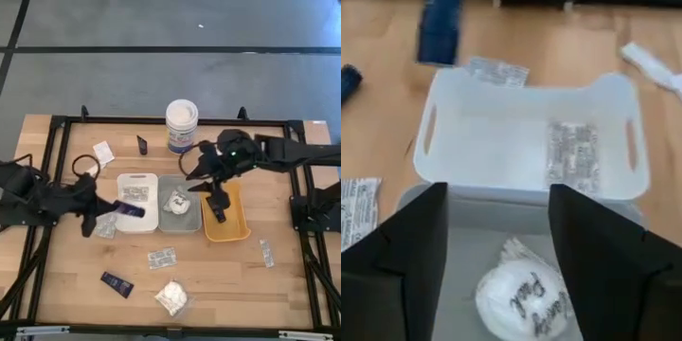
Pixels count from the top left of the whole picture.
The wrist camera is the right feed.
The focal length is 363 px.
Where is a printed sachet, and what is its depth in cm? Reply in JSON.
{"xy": [570, 151], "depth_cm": 39.3}
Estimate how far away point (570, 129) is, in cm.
40.9
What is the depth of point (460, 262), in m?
0.338
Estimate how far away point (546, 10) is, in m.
0.543
